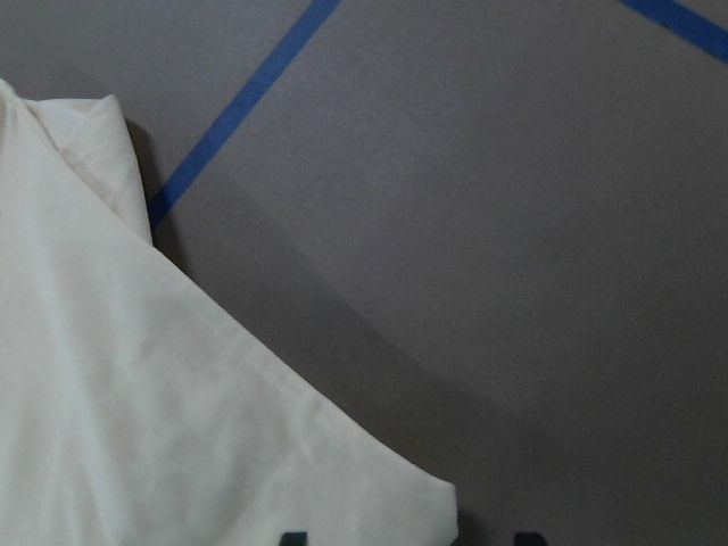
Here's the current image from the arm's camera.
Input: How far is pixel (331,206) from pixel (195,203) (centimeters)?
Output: About 6 centimeters.
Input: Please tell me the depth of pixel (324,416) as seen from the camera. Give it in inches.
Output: About 7 inches.
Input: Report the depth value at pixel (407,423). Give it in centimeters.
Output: About 18 centimeters.
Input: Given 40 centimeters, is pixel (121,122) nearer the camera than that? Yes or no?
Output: Yes.
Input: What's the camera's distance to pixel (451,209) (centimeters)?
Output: About 19 centimeters.
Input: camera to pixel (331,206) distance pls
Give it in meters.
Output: About 0.20 meters.
